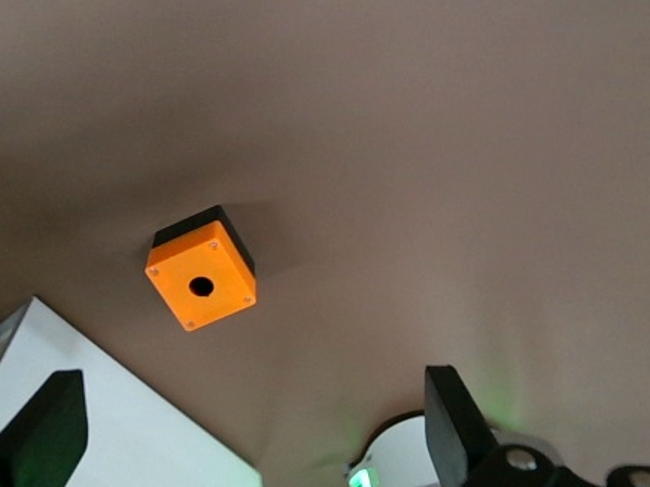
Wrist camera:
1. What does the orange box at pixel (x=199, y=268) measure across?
It measures about 8.6 centimeters.
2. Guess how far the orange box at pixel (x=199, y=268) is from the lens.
About 50.4 centimeters from the camera.
